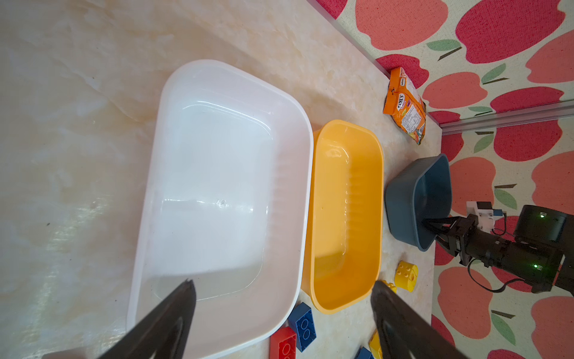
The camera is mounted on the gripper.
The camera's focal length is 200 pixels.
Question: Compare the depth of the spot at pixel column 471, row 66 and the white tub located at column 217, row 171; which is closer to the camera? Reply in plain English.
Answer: the white tub located at column 217, row 171

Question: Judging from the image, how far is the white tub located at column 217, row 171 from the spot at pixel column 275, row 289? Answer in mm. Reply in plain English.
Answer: Straight line: 150 millimetres.

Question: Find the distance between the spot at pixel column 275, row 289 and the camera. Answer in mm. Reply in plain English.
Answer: 242 millimetres, roughly.

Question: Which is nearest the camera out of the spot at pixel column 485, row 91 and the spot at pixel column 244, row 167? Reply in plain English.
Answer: The nearer one is the spot at pixel column 244, row 167.

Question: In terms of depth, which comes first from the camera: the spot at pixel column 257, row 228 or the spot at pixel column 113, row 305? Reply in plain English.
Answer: The spot at pixel column 113, row 305 is closest.

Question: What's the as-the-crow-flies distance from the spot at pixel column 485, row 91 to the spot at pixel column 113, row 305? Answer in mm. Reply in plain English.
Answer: Around 869 millimetres.

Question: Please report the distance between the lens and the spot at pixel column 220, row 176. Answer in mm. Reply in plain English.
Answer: Maybe 243 millimetres.

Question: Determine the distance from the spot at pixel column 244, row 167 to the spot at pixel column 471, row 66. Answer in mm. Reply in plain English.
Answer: Around 589 millimetres.

